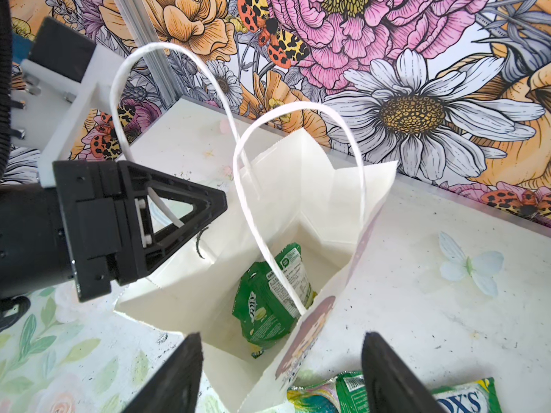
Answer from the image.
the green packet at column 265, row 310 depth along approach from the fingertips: 17.0 cm
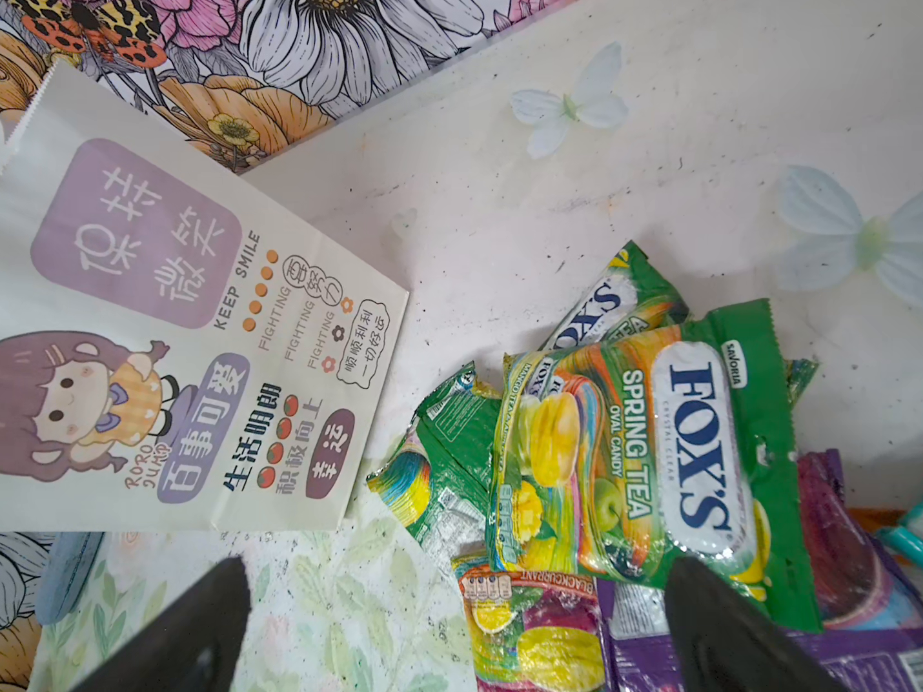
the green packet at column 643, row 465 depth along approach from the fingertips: 10.6 cm
